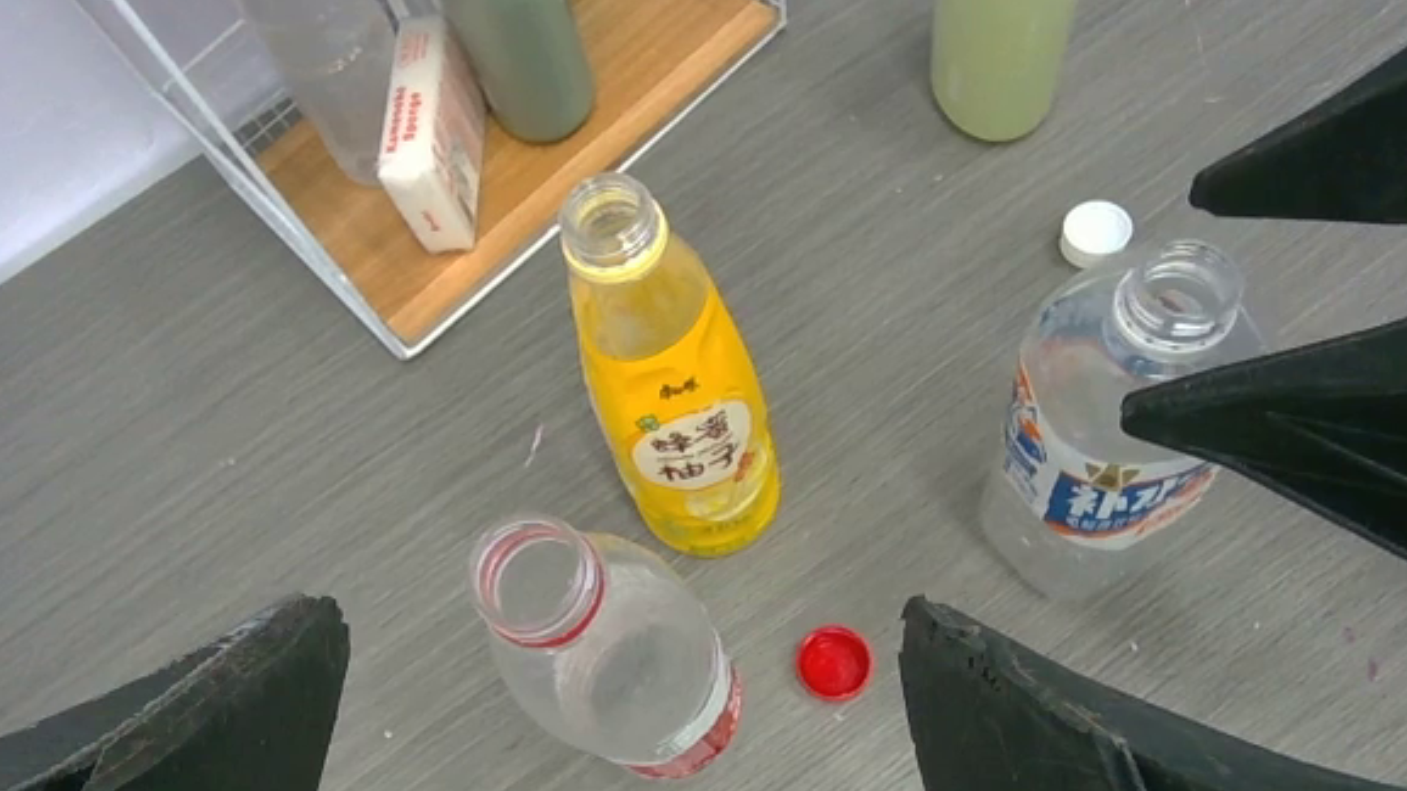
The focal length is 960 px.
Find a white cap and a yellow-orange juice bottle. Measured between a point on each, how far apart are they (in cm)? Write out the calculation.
White cap: pixel (1096, 227), depth ≈ 45.7 cm
Yellow-orange juice bottle: pixel (665, 356), depth ≈ 30.0 cm
Difference across the image ≈ 22.9 cm
Depth difference = 45.7 - 30.0 = 15.7 cm
Total distance = √(difference across the image² + depth difference²) = √(22.9² + 15.7²) = 27.8 cm
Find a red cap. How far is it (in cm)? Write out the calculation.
Position in the image: (831, 658)
Edge pixels: (833, 626), (833, 702)
Size in pixels = 702 - 626 = 76 px
Actual size ≈ 3.3 cm
Depth = focal length × actual size / size in pixels = 960 × 3.3 / 76 = 41.7 cm
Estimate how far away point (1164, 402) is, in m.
0.242
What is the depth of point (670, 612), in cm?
27.2
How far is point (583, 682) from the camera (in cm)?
25.0
